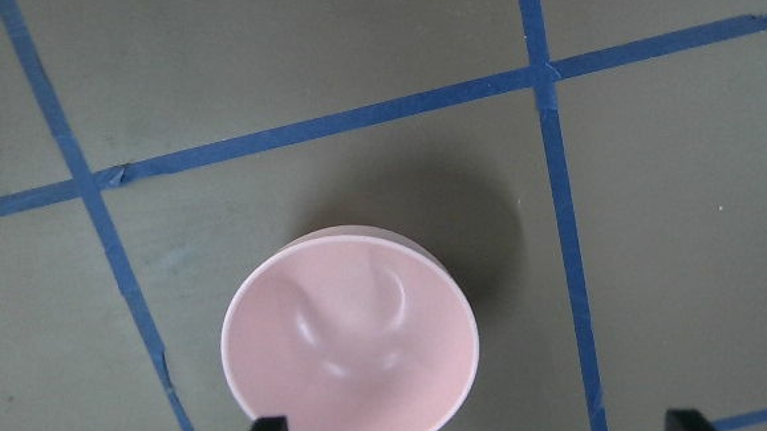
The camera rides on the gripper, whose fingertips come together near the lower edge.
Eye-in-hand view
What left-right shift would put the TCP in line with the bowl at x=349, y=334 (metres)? Left 0.056 m
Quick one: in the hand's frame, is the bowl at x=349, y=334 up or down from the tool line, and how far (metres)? Down 0.032 m
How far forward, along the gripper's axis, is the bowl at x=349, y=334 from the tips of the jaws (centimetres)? 17.6 cm
